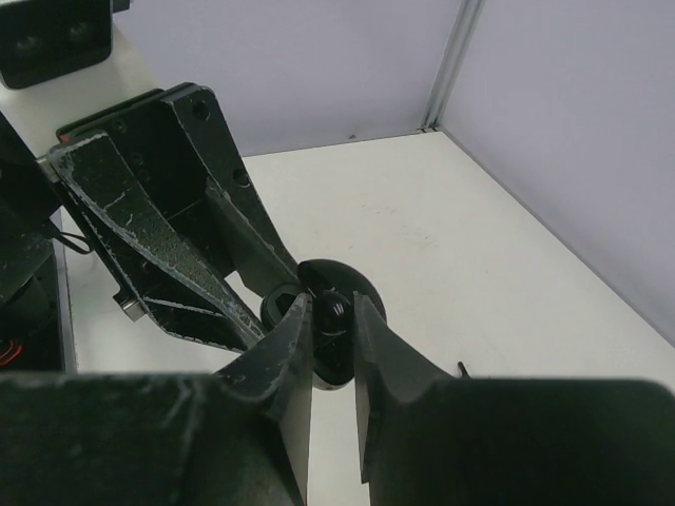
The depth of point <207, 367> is 43 centimeters.
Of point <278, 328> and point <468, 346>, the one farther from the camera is point <468, 346>.
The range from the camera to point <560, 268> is 63 centimeters.
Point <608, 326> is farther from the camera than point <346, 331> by 41 centimeters.
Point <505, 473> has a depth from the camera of 3 centimeters.
